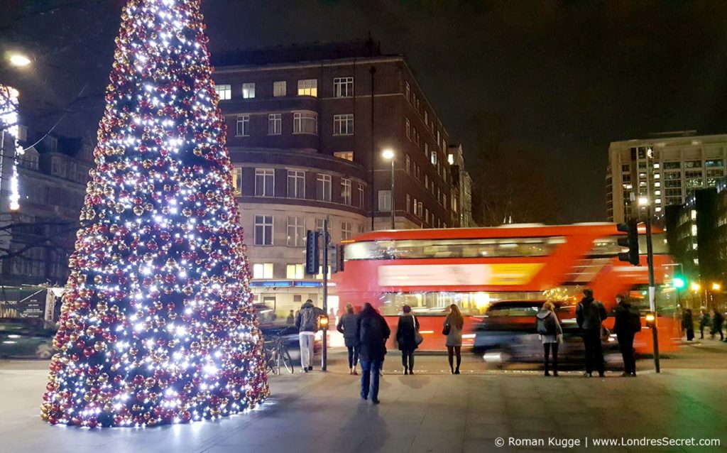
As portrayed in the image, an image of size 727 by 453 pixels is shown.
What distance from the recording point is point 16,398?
11945 millimetres

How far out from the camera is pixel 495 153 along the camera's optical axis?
50.9 metres

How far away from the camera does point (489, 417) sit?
976 cm

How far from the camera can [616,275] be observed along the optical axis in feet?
67.5

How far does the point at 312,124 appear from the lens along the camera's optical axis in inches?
2148

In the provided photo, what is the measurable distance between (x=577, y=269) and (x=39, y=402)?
15.6 m

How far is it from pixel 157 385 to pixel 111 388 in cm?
63

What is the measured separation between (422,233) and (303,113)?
34.4 meters

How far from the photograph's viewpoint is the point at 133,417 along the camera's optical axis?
9.10 meters

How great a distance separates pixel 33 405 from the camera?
36.4 ft

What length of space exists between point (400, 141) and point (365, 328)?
146ft

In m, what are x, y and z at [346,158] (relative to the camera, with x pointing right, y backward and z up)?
(-1.37, -53.81, 5.55)

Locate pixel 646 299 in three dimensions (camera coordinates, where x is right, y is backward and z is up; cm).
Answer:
(875, -2033, -225)

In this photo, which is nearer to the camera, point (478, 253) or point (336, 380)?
point (336, 380)

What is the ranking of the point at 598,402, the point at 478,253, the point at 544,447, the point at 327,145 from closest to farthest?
1. the point at 544,447
2. the point at 598,402
3. the point at 478,253
4. the point at 327,145

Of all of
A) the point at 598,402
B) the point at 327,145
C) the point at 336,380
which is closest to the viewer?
the point at 598,402

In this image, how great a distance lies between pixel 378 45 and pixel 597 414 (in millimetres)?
55231

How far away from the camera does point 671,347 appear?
2061 cm

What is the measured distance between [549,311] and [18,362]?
16.7 m

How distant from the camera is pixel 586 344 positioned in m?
15.1

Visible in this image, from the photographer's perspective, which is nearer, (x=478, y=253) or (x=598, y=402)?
(x=598, y=402)

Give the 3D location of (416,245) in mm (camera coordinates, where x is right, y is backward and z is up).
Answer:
(1779, -22109, -633)

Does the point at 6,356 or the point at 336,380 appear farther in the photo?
the point at 6,356
